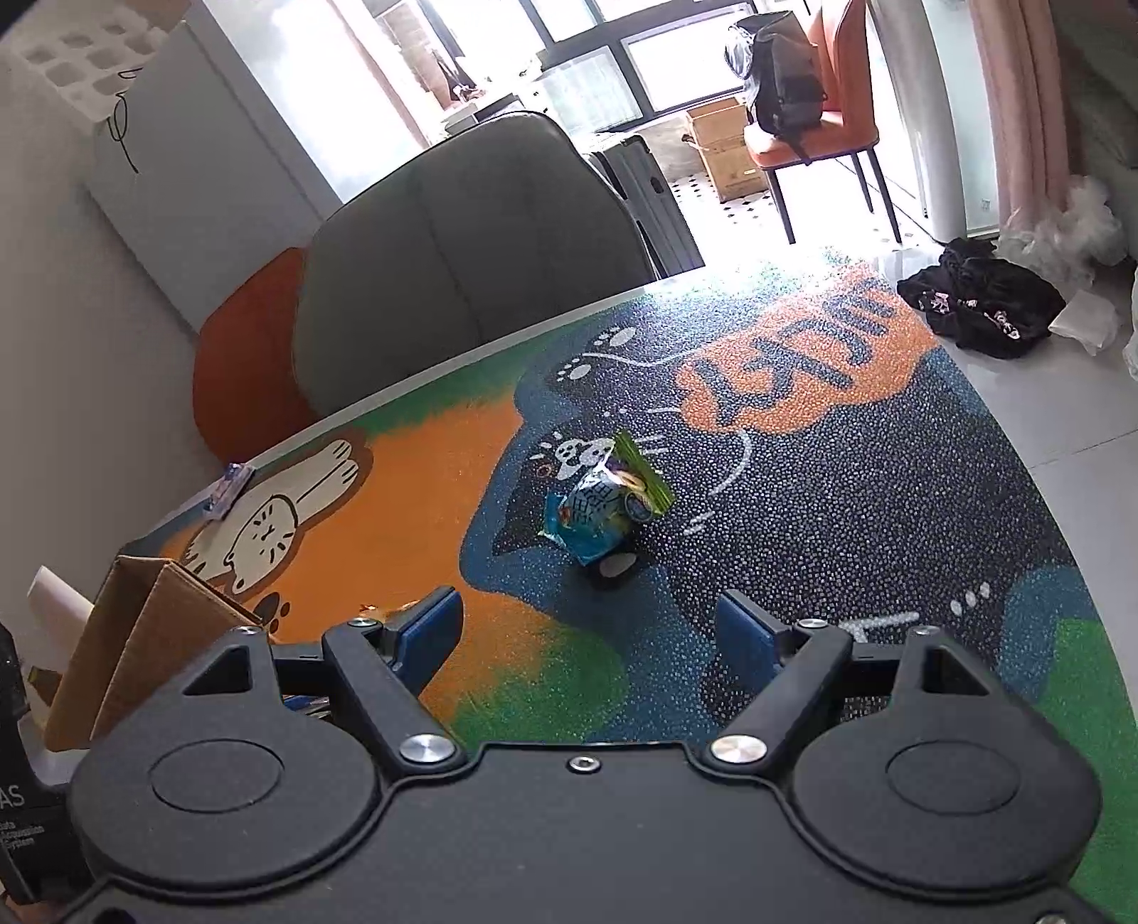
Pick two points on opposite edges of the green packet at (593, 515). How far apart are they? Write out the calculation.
Real size ≈ 5.2 cm
Edge pixels: (559, 546), (650, 465)
Size in pixels = √((650 − 559)² + (546 − 465)²) = 122 px
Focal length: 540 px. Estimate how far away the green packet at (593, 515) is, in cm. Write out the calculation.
Depth = focal length × real size ÷ size in pixels = 540 × 5.2 ÷ 122 = 23.0 cm
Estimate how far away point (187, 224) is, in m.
0.74
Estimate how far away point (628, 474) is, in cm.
23.1
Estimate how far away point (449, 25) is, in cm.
205.3
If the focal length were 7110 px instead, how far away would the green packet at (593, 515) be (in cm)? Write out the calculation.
Depth = focal length × real size ÷ size in pixels = 7110 × 5.2 ÷ 122 = 303.0 cm
